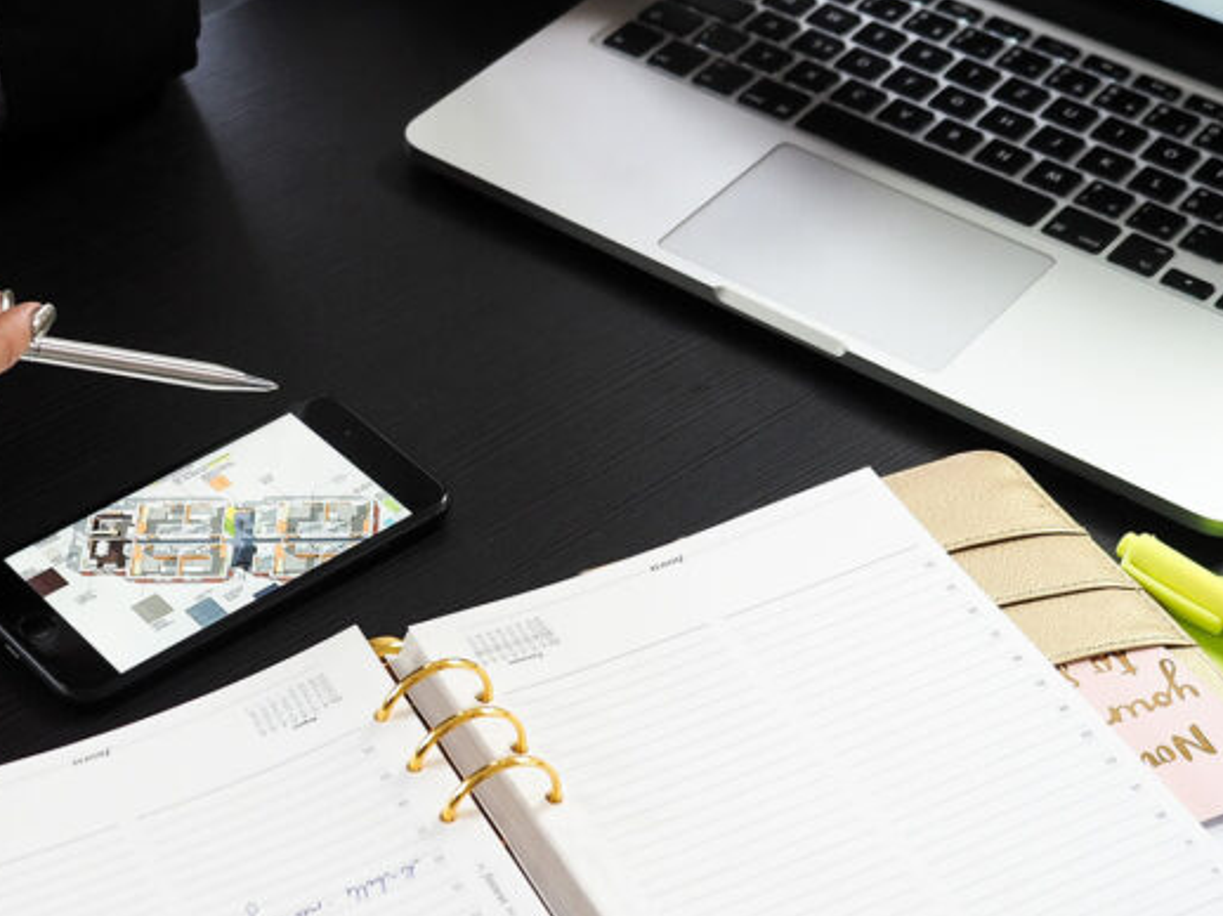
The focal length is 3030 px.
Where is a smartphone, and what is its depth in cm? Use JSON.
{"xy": [204, 548], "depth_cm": 74.6}
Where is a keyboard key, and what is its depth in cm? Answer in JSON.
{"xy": [929, 164], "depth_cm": 85.8}
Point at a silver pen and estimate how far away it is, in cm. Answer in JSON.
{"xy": [83, 357], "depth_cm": 75.2}
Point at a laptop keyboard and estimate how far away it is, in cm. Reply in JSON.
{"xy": [1044, 135], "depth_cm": 86.4}
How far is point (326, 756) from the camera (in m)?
0.680
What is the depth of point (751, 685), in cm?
69.2
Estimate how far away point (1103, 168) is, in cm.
85.0
